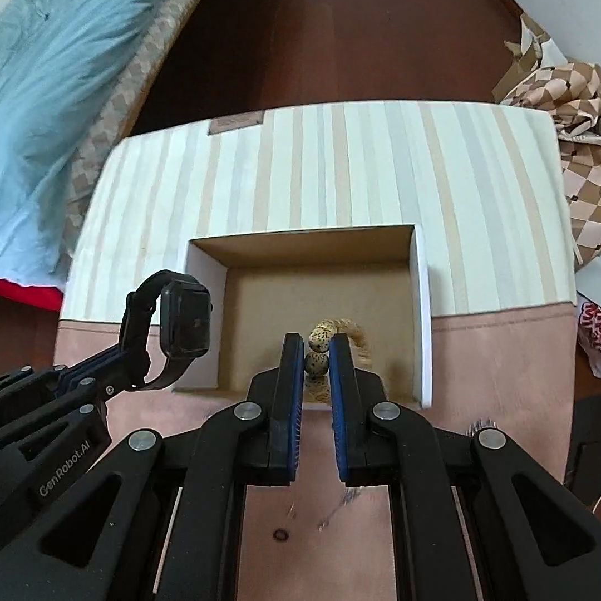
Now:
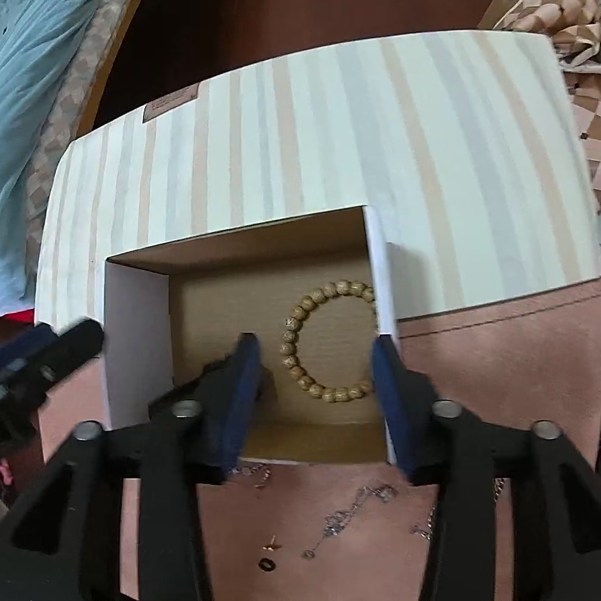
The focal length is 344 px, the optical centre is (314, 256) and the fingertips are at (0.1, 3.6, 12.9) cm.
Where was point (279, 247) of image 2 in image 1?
[333, 252]
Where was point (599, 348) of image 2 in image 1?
[569, 352]
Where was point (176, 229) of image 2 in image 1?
[238, 228]
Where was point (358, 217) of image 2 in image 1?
[407, 234]
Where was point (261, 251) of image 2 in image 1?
[317, 254]
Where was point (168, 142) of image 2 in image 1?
[233, 156]
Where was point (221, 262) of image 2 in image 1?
[280, 260]
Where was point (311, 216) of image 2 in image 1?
[369, 228]
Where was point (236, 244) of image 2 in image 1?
[299, 244]
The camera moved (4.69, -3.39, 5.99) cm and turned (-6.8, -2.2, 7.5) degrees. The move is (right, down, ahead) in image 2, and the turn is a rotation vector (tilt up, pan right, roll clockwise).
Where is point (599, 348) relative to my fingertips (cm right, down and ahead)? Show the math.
Match in image 1: (569, 352)
Lens distortion: too large to triangulate
Depth ≈ 16.3 cm
Right of the camera ≈ 18.8 cm
Down from the camera ≈ 6.1 cm
From the fingertips = (right, down, depth) - fingertips = (18.8, 6.1, 16.3) - (0.1, 3.6, 12.9) = (18.7, 2.5, 3.4) cm
Between the fingers? no
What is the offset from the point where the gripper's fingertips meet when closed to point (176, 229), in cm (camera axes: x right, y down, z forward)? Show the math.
Match in image 1: (238, 228)
Lens distortion: too large to triangulate
Depth ≈ 27.4 cm
Right of the camera ≈ -11.7 cm
Down from the camera ≈ -2.3 cm
From the fingertips = (right, down, depth) - fingertips = (-11.7, -2.3, 27.4) - (0.1, 3.6, 12.9) = (-11.8, -5.9, 14.5) cm
Between the fingers? no
